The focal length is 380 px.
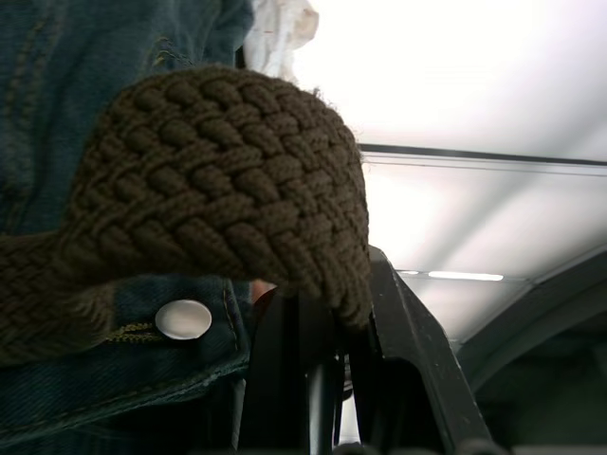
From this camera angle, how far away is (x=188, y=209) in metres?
0.06

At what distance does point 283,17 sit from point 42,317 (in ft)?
1.68

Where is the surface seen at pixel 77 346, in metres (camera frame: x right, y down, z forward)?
(-0.052, 0.028, 0.085)

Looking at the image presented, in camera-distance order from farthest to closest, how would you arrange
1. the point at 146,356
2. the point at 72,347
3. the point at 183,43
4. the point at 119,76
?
1. the point at 183,43
2. the point at 119,76
3. the point at 146,356
4. the point at 72,347

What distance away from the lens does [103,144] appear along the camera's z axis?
6.2cm

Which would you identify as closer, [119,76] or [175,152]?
[175,152]

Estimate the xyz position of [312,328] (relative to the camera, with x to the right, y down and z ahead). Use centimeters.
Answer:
(0.2, 1.9, 7.0)

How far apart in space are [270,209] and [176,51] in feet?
0.57

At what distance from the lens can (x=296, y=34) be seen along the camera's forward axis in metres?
0.57

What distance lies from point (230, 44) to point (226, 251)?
27.0cm

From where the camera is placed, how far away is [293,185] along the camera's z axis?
0.06 metres

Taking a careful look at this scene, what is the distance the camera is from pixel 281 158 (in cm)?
6.0

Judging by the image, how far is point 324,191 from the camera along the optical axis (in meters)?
0.06

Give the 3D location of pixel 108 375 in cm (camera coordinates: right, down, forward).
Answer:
(-5.4, 4.1, 10.2)

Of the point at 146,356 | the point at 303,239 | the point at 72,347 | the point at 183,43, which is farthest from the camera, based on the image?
the point at 183,43

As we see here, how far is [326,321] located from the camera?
0.07 meters

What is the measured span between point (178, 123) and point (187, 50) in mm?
179

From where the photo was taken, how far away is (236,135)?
0.198 feet

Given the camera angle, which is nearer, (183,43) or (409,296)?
(409,296)

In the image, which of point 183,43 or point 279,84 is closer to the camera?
point 279,84

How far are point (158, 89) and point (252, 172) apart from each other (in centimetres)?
2.2

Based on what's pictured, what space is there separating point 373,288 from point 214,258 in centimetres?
3.2

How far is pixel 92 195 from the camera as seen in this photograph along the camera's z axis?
0.06 metres
